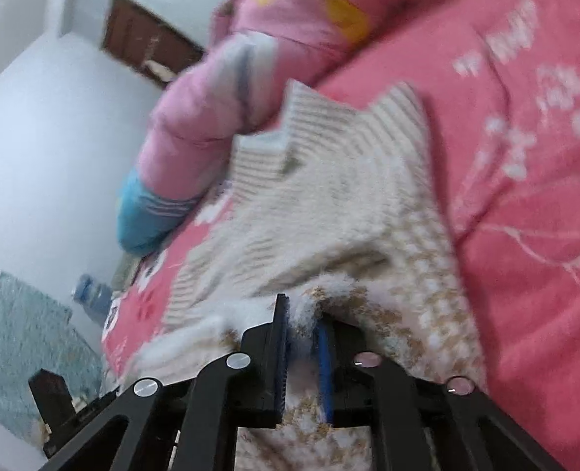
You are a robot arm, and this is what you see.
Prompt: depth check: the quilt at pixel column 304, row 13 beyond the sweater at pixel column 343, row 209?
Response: yes

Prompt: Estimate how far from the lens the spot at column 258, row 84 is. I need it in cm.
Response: approx. 59.4 centimetres

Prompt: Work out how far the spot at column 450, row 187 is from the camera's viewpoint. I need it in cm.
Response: approx. 19.1 centimetres

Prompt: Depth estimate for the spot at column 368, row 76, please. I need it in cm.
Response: approx. 41.5 centimetres

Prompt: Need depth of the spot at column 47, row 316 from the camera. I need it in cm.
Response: approx. 179.1 centimetres

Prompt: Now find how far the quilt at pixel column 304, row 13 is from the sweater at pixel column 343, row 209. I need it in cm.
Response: approx. 45.4 centimetres

